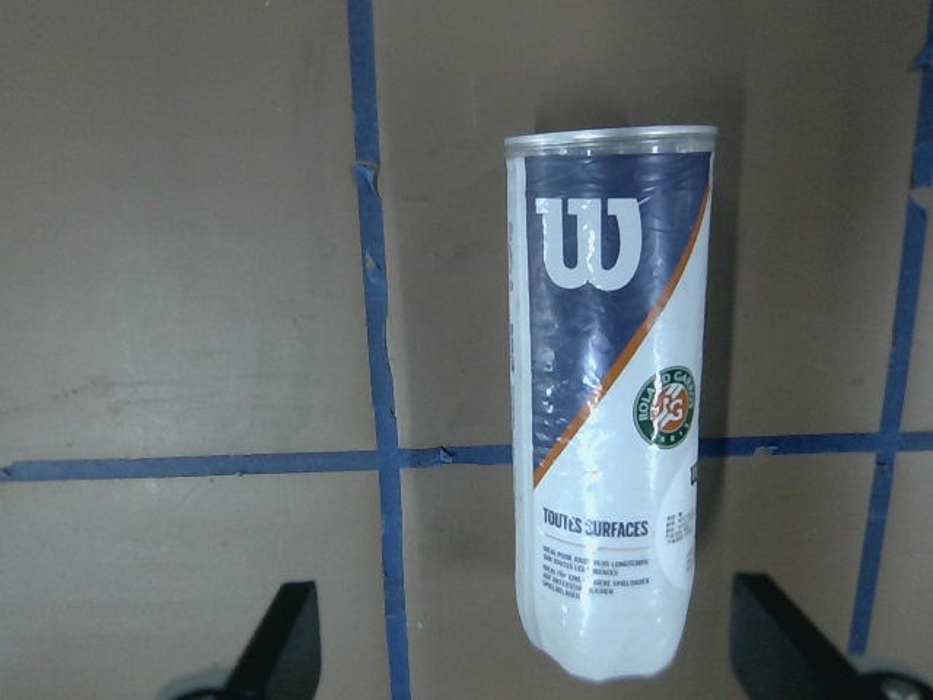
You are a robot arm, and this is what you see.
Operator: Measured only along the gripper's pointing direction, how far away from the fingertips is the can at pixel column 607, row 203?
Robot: Approximately 70 mm.
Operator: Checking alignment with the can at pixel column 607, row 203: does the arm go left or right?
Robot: I'm going with right.
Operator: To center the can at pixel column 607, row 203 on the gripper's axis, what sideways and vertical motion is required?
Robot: Move the gripper 32 mm to the right and 98 mm up.
